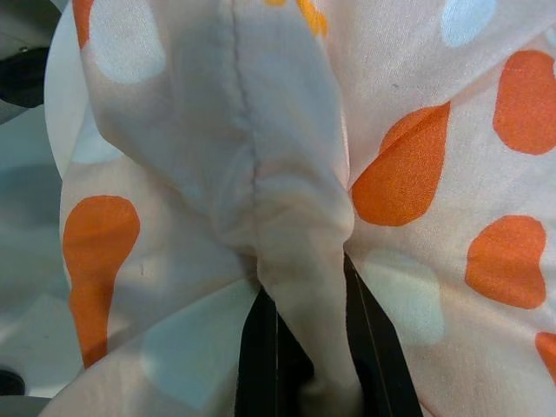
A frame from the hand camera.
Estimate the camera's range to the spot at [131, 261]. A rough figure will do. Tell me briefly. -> The spot at [131, 261] sits about 4 in away.
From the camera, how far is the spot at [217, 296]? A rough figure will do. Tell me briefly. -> I'd estimate 4 in.
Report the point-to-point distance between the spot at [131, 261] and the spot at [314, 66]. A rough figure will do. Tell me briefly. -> I'd say 3 in.
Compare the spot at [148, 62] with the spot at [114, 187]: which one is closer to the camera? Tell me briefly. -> The spot at [148, 62], I think.
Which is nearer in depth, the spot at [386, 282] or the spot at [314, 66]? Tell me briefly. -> The spot at [314, 66].
